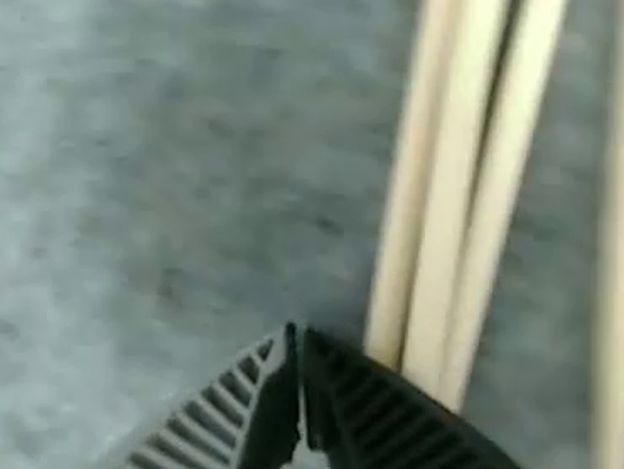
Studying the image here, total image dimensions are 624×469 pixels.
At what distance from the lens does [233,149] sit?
12.0 cm

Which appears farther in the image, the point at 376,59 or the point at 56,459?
the point at 56,459

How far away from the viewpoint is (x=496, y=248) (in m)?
0.11

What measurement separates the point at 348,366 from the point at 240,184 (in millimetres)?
33

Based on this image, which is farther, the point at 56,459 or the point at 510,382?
the point at 56,459

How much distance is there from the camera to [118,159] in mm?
125

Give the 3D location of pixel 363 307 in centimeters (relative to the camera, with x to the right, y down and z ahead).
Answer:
(0.8, 1.1, 11.8)

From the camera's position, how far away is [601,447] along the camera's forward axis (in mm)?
111

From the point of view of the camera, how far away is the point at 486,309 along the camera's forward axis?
4.43 inches

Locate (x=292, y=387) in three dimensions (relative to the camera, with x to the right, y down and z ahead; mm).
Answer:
(-3, 24, 118)

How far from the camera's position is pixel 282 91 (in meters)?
0.12

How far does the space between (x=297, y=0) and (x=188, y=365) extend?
0.06 meters

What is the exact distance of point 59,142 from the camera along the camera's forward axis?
12.8cm

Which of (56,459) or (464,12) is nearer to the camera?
(464,12)

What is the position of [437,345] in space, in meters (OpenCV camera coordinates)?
(0.019, 0.016, 0.112)

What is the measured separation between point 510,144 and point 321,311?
39 mm

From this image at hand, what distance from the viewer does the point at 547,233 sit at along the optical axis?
0.356 feet

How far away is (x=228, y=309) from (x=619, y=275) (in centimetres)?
6.0

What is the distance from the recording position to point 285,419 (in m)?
0.12

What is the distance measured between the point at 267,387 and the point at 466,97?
4.9cm

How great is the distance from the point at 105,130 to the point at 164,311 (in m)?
0.03
